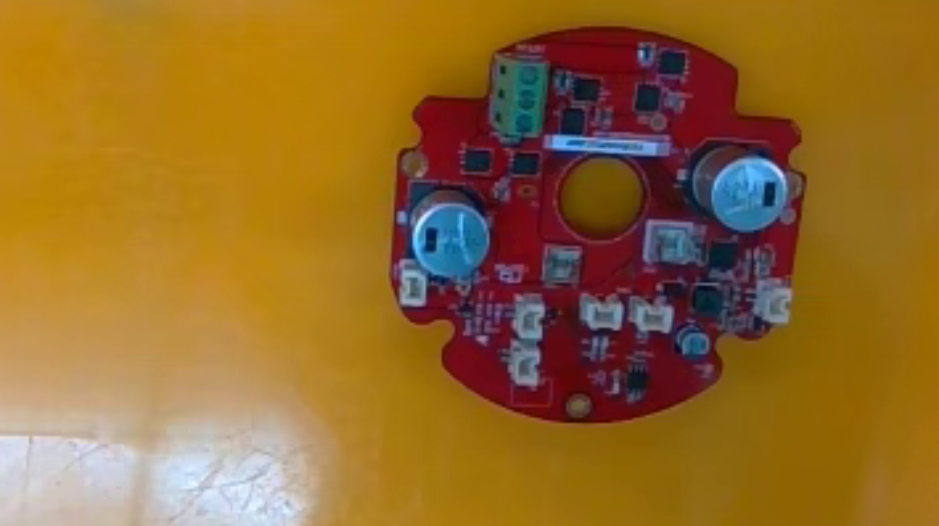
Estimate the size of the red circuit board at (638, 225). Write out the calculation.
True size: about 9.1 cm
Endpoints: (395, 225), (797, 225)
Size in pixels = 797 - 395 = 402 px
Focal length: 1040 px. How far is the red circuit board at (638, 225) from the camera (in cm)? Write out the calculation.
Distance = focal length * true size / size in pixels = 1040 * 9.1 / 402 = 23.5 cm
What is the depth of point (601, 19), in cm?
22.3
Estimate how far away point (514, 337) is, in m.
0.237
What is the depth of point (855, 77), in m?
0.229
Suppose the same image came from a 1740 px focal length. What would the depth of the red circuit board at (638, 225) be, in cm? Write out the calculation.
Distance = focal length * true size / size in pixels = 1740 * 9.1 / 402 = 39.4 cm
